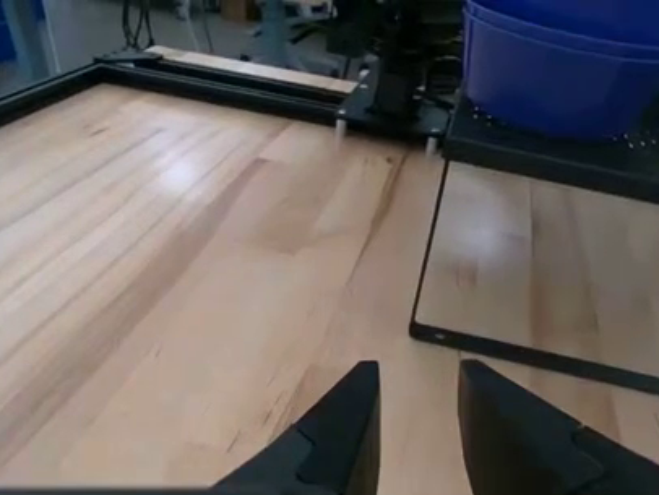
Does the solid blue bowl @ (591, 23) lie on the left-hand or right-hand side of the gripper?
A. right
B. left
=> A
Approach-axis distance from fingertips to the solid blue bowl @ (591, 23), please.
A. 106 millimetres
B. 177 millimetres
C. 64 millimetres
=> B
